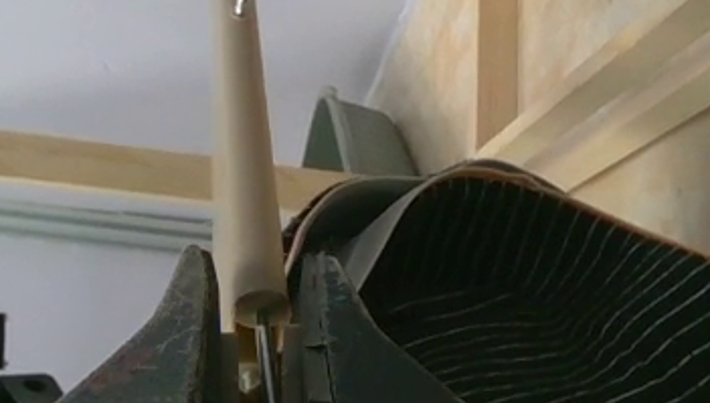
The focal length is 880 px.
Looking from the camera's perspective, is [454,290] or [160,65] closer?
[454,290]

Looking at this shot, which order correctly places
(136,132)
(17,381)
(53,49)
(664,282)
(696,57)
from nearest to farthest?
(664,282) < (696,57) < (17,381) < (53,49) < (136,132)

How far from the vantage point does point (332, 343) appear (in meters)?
0.101

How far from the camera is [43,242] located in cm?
99.7

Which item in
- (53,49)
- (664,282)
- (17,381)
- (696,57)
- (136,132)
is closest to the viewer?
(664,282)

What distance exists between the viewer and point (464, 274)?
214 millimetres

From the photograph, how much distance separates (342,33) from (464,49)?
20.6 cm

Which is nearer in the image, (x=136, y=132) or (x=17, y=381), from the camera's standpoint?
(x=17, y=381)

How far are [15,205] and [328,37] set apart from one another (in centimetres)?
44.8

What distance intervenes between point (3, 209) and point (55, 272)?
9.4 cm

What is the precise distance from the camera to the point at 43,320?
94.8 centimetres

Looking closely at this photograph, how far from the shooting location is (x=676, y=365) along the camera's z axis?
197 mm

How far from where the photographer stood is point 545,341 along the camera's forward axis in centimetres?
20.7

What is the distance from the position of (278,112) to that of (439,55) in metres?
0.271

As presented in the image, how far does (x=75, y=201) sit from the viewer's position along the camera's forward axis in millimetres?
995

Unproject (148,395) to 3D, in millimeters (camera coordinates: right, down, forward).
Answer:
(-20, 19, 85)

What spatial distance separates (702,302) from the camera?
7.90 inches

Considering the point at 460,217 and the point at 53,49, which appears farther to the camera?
the point at 53,49

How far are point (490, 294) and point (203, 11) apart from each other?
1.927 feet

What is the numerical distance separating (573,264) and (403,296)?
0.041 metres

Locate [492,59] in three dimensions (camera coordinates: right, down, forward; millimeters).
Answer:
(76, -79, 487)

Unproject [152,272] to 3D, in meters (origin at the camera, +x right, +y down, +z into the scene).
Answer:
(-0.237, 0.081, 1.013)

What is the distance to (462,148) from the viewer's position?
0.563 meters
